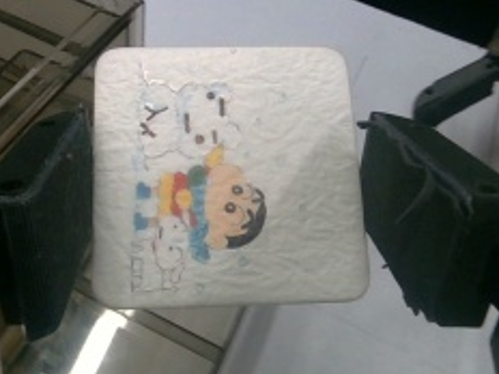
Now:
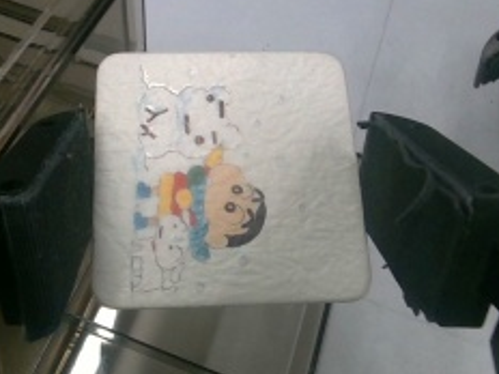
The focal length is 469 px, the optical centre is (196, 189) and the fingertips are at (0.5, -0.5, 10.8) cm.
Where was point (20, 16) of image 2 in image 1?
[48, 39]
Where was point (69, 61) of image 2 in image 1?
[77, 75]
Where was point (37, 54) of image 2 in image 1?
[54, 69]
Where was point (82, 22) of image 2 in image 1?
[92, 47]
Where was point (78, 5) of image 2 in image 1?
[92, 34]
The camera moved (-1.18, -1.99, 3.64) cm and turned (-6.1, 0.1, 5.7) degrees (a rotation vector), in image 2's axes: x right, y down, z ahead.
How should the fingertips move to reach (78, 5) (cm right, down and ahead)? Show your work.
Match in image 1: (92, 34)
Lens distortion: small
Corrected for the turn = (92, 34) rotated by (6.1, -0.1, -5.7) degrees = (69, -12)
Disparity in y = -12 − 5 = -17 px
Pixels from centre = -12 − 189 = -201 px
Depth = (focal length × move down − pixels from centre × move ahead) / disparity = (469 × (-1.99) − (-201) × 3.64) / (-17) = (-933.31 − (-731.64)) / (-17) = -201.67 / (-17) = 11.9 cm
Right of the camera = (x − centre x) × depth / focal length = (78 − 196) × 11.9 / 469 = -3.0 cm
Down from the camera = (y − centre y) × depth / focal length = (5 − 189) × 11.9 / 469 = -4.7 cm
Offset = (right, down, depth) − fingertips = (-3.0, -4.7, 11.9) − (0.5, -0.5, 10.8) = (-3.5, -4.2, 1.1) cm
Would the fingertips close on that exact spot? no
